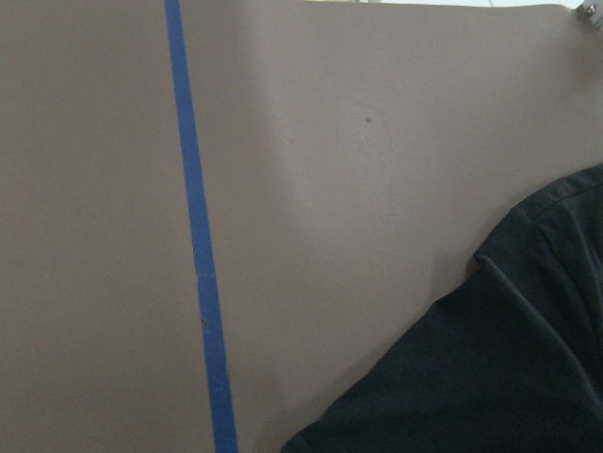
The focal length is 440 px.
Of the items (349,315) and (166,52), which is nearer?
(349,315)

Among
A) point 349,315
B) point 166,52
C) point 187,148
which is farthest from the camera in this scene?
point 166,52

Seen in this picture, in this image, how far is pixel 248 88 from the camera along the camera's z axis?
0.944 feet

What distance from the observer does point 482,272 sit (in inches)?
10.01

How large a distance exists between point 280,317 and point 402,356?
0.068 meters

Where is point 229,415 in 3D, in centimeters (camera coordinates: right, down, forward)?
(-3.4, 8.6, 20.3)

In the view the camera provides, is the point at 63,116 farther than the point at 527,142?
No

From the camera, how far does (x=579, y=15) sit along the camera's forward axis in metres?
0.401

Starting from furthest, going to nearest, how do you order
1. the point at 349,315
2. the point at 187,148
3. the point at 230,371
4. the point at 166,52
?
the point at 166,52, the point at 187,148, the point at 349,315, the point at 230,371

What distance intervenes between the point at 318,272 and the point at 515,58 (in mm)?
260

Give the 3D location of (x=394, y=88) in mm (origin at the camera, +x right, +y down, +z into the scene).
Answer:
(67, -101, 316)

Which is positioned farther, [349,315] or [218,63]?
[218,63]

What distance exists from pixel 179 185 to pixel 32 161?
78 millimetres

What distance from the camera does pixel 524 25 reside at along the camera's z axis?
0.380 metres

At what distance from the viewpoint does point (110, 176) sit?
242 mm

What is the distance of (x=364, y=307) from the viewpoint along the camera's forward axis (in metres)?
0.239

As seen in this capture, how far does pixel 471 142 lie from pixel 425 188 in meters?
0.059

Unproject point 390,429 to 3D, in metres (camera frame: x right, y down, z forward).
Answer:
(0.043, 0.097, 0.213)

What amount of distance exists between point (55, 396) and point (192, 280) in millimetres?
78

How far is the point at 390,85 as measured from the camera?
0.316 m

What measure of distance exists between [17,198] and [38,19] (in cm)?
13.0

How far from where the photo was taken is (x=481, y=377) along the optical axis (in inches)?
9.20

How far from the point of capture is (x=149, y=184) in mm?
244
